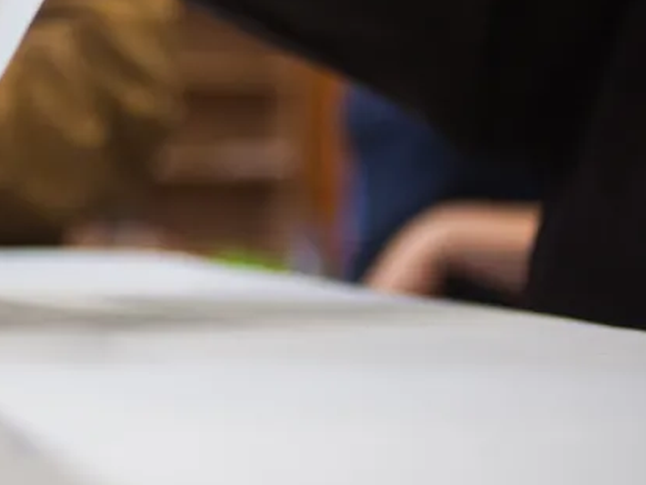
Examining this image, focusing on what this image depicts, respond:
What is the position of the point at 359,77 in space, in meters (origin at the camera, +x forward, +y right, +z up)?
(0.64, 0.02, 0.09)

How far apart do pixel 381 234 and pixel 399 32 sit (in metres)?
0.86

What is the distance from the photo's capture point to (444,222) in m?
1.21

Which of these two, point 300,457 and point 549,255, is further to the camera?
point 549,255

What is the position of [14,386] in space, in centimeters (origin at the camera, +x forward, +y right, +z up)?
(26, -7, -3)

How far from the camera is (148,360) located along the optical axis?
31cm

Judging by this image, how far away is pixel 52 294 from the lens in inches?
17.7

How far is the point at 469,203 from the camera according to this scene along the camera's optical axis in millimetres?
1360

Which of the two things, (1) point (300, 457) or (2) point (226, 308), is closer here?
(1) point (300, 457)

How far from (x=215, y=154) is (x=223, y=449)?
10.6 ft

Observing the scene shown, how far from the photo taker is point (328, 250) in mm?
3351

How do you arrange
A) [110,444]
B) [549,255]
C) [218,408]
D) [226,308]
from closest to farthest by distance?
[110,444]
[218,408]
[226,308]
[549,255]

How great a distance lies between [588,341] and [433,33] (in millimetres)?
278

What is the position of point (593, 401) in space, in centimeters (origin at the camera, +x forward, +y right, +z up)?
(27, 6, -3)

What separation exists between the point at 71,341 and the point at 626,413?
150 mm

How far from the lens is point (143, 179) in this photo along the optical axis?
3.48ft

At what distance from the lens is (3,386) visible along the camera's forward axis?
0.84 ft

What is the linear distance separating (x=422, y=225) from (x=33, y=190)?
1.68 ft

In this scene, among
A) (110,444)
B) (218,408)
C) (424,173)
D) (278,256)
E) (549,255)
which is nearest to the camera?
(110,444)

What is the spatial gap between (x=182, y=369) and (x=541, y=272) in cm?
38

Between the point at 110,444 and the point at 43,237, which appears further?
the point at 43,237

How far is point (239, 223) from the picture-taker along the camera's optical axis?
346 centimetres

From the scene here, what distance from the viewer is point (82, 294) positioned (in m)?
0.46
